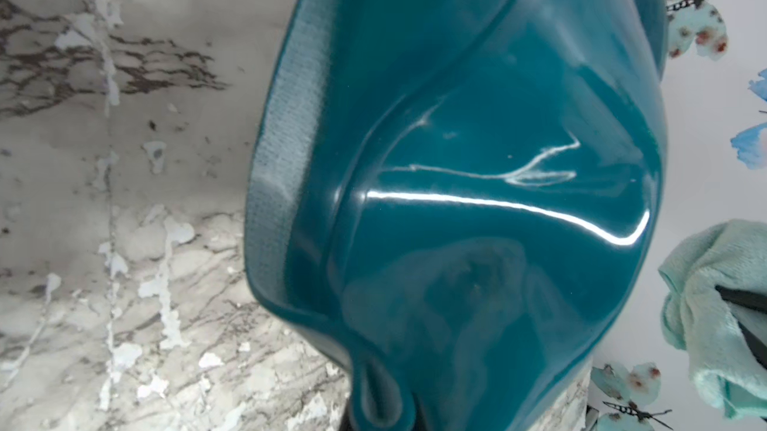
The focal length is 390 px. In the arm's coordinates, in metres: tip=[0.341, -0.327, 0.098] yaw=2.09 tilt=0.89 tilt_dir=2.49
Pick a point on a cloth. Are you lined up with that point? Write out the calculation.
Cloth: pixel (751, 256)
Where the gripper would land if lowered vertically: (211, 303)
Offset right in the picture ≈ 0.314 m
Offset up in the picture ≈ -0.027 m, after correcting for the viewing angle (in raw pixels, the point is above the landing spot)
Picture right, in the arm's axes = (cos(yaw), sin(yaw)) = (cos(2.09), sin(2.09)) = (-0.496, 0.868)
Picture up, in the arm's axes = (-sin(yaw), cos(yaw)) = (-0.868, -0.496)
Move = offset right × picture right + offset up × picture up = 0.314 × (-0.496, 0.868) + (-0.027) × (-0.868, -0.496) = (-0.132, 0.286) m
New position = tip + move = (0.341, -0.327) + (-0.132, 0.286) = (0.209, -0.041) m
Length of the move = √((-0.132)² + 0.286²) = 0.315 m
Lined up (within 0.02 m)? 0.315 ≥ 0.02, so no
